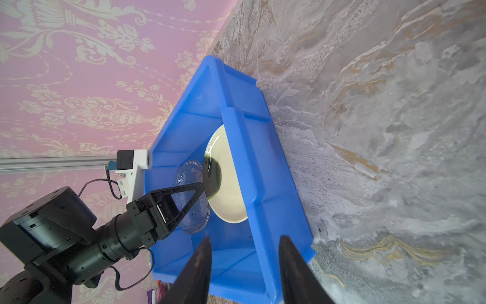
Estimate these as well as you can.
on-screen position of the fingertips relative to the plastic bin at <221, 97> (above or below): below
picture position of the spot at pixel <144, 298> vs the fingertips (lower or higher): lower
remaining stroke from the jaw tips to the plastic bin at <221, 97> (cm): 12
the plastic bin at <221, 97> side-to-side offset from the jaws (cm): left by 2
